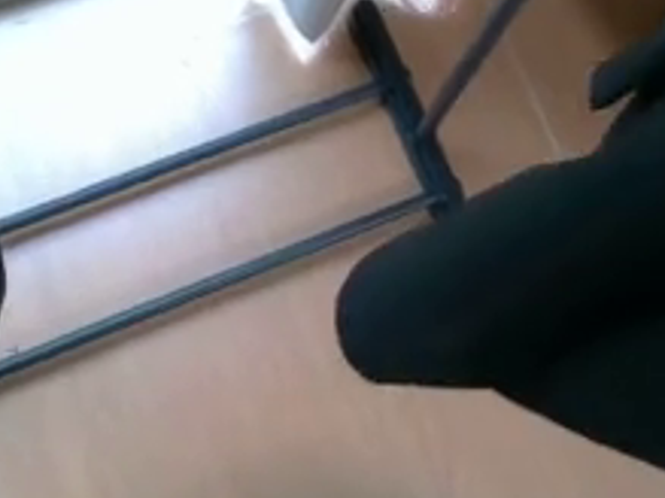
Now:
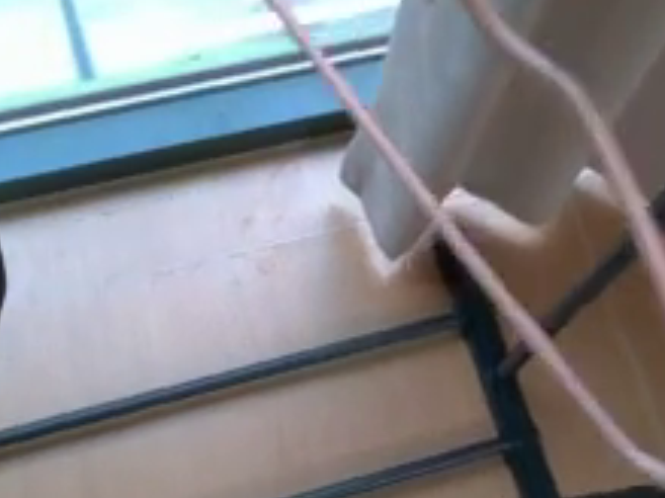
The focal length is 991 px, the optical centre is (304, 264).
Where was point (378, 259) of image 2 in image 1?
[296, 41]
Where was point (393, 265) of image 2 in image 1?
[312, 46]
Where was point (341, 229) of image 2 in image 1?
[258, 15]
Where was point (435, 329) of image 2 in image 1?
[356, 100]
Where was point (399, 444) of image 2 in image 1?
[332, 210]
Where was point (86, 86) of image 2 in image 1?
out of view
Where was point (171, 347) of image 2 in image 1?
[105, 144]
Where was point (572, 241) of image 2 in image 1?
[475, 3]
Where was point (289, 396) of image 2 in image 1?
[225, 177]
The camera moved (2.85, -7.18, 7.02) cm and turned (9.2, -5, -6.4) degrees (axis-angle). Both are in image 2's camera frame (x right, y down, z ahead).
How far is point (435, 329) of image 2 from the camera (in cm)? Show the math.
Match in image 1: (356, 100)
Lens distortion: small
Corrected for the turn = (356, 100) rotated by (-9.2, 5, 6.4) degrees = (451, 271)
Shift in y = 271 - 329 = -58 px
Pixels from centre = 271 - 264 = 7 px
Depth = (focal length · move down - pixels from centre · move ahead) / shift = (991 · (-7.18) - 7 · 7.02) / (-58) = (-7115.38 - 49.14) / (-58) = -7164.52 / (-58) = 123.5 cm
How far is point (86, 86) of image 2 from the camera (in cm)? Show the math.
Match in image 1: out of view, so can't triangulate
Depth ≈ 128.8 cm
